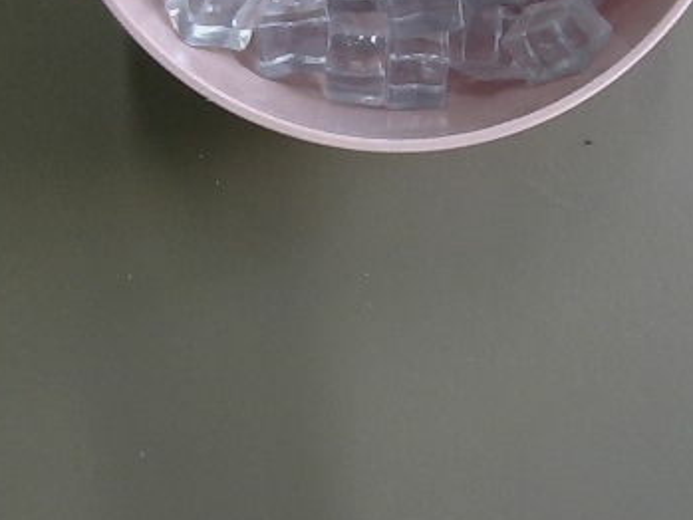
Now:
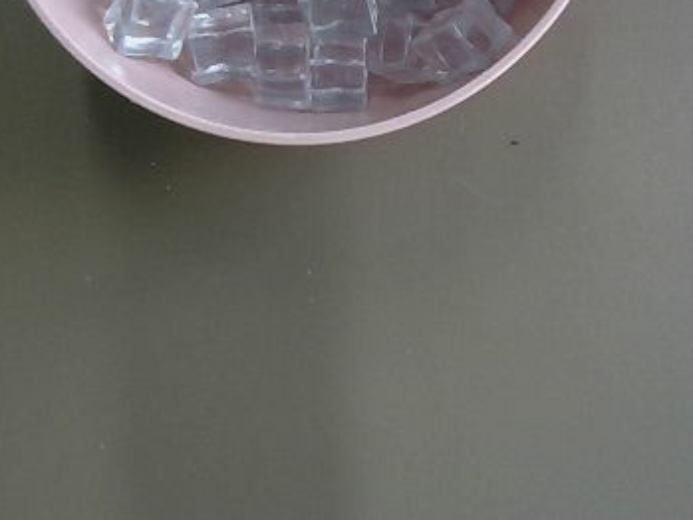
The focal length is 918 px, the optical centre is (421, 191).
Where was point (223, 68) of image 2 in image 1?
[292, 60]
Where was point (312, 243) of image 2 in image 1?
[370, 244]
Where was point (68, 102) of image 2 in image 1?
[109, 87]
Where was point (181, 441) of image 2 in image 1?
[227, 451]
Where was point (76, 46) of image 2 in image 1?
[142, 33]
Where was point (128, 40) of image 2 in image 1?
[196, 29]
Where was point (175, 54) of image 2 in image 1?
[243, 44]
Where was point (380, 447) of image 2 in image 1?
[437, 461]
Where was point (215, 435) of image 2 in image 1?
[263, 446]
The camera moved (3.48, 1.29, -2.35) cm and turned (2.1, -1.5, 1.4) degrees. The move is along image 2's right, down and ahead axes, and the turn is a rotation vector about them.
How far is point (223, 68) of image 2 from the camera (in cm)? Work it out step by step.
In image 1: (292, 60)
Lens distortion: small
With the camera's turn undone = (292, 60) rotated by (-2.1, 1.5, -1.4) degrees = (314, 97)
Parallax in x = 314 - 223 = 91 px
Pixels from centre = 314 - 421 = -107 px
Depth = (focal length × move right - pixels from centre × move ahead) / parallax = (918 × 3.48 - (-107) × (-2.35)) / 91 = (3194.64 - 251.45) / 91 = 2943.19 / 91 = 32.3 cm
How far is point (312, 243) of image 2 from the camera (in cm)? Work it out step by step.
In image 1: (370, 244)
Lens distortion: small
With the camera's turn undone = (370, 244) rotated by (-2.1, 1.5, -1.4) degrees = (396, 279)
Parallax in x = 396 - 312 = 84 px
Pixels from centre = 396 - 421 = -25 px
Depth = (focal length × move right - pixels from centre × move ahead) / parallax = (918 × 3.48 - (-25) × (-2.35)) / 84 = (3194.64 - 58.75) / 84 = 3135.89 / 84 = 37.3 cm
